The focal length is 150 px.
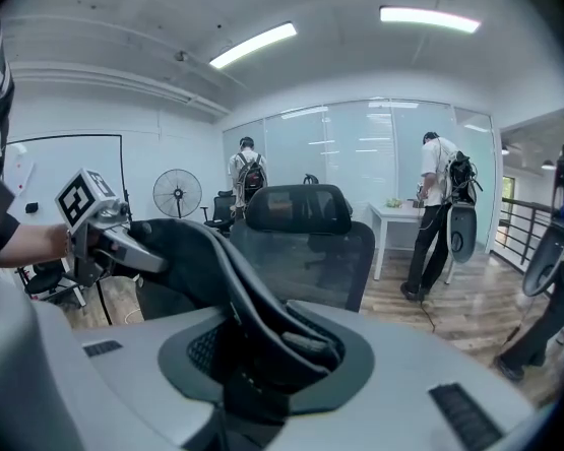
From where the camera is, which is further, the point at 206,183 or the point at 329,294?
the point at 206,183

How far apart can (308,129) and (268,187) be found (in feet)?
8.039

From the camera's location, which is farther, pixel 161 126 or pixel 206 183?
pixel 206 183

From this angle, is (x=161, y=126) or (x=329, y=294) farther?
(x=161, y=126)

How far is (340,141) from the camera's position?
90.14 inches

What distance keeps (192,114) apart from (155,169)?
147.7 cm

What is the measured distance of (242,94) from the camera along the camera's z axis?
260.3 centimetres

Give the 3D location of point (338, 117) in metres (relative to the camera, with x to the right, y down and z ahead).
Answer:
(0.992, -1.791, 2.184)

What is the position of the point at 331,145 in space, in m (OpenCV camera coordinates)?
(0.858, -1.327, 2.360)

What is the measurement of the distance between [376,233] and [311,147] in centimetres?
181.3

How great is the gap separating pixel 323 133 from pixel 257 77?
6.259 feet

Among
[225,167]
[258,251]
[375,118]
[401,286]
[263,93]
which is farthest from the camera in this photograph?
[225,167]

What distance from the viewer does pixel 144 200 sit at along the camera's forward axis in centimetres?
197.4

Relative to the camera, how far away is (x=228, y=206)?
3.154 m

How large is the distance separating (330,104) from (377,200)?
1802 mm

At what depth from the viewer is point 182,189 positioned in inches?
88.12

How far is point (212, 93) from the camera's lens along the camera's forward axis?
98.82 inches

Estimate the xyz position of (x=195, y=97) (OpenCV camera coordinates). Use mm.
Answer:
(-1486, -2288, 1948)

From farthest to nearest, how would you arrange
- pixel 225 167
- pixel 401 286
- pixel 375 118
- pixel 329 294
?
1. pixel 225 167
2. pixel 375 118
3. pixel 401 286
4. pixel 329 294

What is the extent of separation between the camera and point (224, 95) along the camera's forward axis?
2742 millimetres

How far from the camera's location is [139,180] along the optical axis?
72.82 inches

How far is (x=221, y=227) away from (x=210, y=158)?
164.2cm

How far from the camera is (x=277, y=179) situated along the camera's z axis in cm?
285.8
